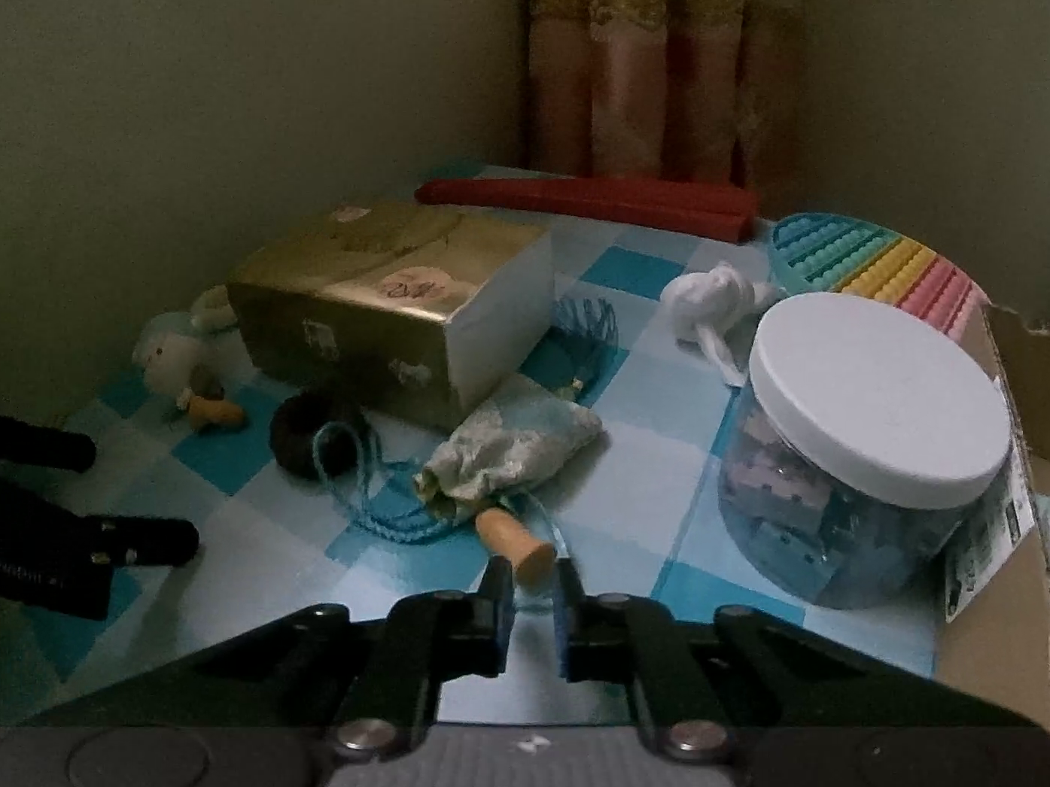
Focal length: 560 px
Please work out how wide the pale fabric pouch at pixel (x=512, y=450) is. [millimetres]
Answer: Roughly 38 mm
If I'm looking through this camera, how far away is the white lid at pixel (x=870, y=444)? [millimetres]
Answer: Roughly 137 mm
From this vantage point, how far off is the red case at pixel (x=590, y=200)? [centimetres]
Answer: Roughly 41 cm
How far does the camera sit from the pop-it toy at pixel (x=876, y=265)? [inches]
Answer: Roughly 14 in
